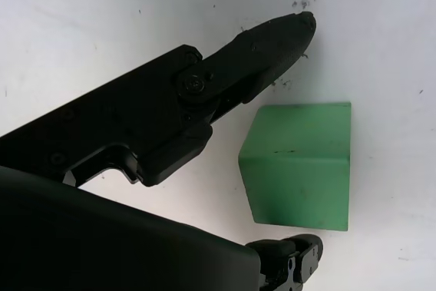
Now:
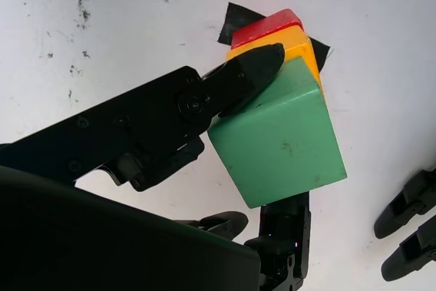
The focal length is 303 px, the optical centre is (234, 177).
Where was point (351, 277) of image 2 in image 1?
out of view
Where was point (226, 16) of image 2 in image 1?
out of view
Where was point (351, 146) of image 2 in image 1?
out of view
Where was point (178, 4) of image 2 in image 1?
out of view
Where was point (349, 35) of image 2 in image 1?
out of view
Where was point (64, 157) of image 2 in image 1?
on the gripper
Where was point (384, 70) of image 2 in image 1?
out of view
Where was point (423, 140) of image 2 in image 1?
out of view
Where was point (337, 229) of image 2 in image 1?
out of view
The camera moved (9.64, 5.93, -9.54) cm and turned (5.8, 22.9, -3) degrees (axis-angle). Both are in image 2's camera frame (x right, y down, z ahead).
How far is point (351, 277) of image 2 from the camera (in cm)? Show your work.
Match in image 1: out of view, so can't triangulate
Depth by eye ≈ 41.6 cm
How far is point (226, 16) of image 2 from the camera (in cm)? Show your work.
Match in image 1: out of view, so can't triangulate
Depth by eye ≈ 22.9 cm
